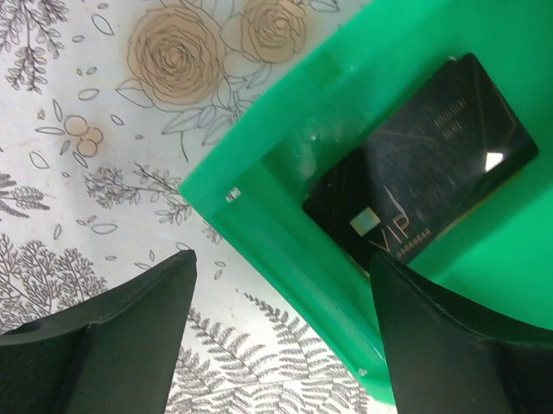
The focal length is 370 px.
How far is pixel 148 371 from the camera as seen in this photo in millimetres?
101

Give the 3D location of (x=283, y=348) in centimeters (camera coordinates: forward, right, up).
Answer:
(18.2, 0.4, -7.0)

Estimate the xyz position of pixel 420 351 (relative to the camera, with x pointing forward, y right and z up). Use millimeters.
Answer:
(94, 37, -37)

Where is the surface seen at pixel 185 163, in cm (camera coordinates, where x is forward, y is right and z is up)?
(16.2, -3.9, 1.9)

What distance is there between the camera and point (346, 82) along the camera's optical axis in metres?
0.152

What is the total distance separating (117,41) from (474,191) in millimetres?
162

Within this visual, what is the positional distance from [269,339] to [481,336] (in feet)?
0.422

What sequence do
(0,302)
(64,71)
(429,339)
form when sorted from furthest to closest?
(0,302)
(64,71)
(429,339)

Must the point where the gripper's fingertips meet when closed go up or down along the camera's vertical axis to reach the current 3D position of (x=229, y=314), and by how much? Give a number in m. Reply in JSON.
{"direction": "down", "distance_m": 0.031}

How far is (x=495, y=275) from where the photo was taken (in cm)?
16.5

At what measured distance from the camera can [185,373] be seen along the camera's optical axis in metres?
0.184

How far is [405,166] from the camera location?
0.156 m

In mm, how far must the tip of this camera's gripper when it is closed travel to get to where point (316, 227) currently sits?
22

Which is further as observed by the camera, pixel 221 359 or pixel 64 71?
pixel 221 359

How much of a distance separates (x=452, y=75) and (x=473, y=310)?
0.337 ft

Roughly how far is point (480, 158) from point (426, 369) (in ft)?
0.338

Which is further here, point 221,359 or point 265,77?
point 221,359

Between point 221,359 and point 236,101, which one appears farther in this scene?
point 221,359

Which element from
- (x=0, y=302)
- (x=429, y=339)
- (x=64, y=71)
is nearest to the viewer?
(x=429, y=339)

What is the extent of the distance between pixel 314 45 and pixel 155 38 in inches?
2.52

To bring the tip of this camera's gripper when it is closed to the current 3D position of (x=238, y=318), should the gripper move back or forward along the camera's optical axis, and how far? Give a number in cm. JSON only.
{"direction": "forward", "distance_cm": 2.9}

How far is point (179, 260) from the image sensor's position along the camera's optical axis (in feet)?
0.428

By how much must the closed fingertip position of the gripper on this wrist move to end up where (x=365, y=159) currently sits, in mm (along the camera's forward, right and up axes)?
(7, 35, 41)

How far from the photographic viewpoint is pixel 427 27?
148mm

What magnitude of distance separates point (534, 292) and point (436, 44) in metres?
0.117

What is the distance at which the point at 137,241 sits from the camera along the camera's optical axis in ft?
0.555

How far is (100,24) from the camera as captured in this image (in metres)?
0.150
